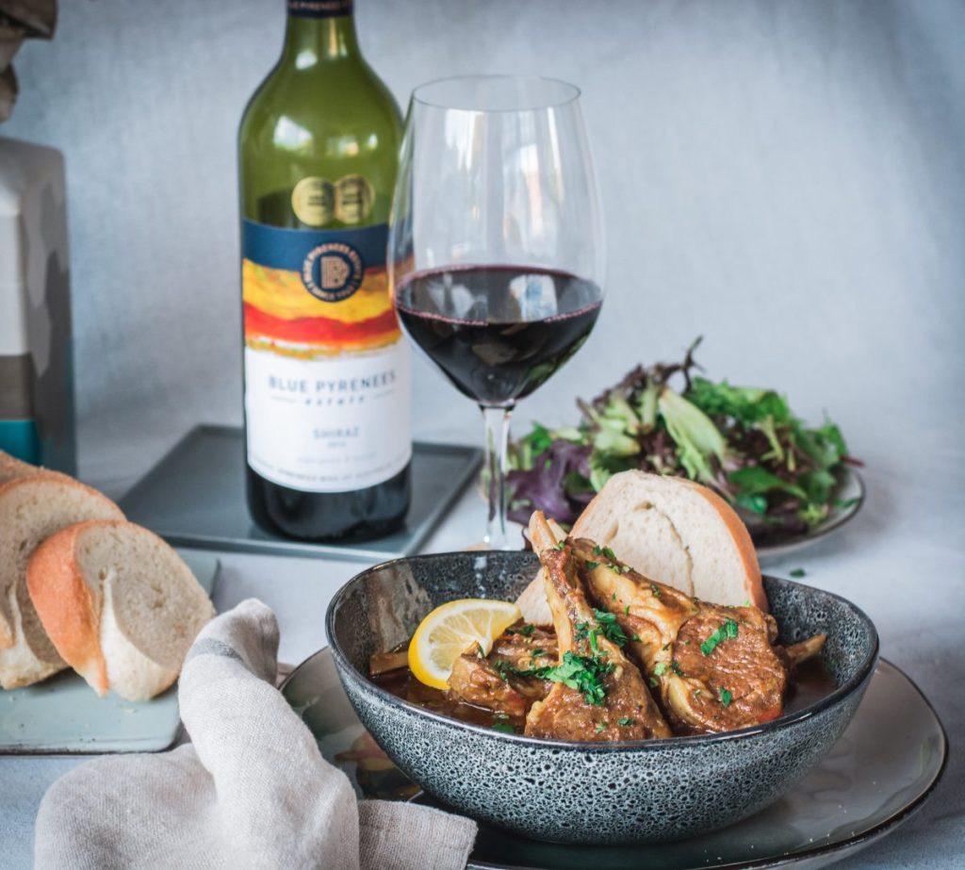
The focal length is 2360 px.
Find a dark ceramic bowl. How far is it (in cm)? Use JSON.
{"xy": [588, 768], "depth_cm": 80.3}
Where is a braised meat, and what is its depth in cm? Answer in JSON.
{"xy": [692, 648], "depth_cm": 85.1}
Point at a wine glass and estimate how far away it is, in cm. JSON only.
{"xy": [496, 241], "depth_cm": 106.2}
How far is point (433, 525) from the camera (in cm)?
124.4
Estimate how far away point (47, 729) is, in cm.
98.0
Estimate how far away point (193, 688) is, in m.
0.876
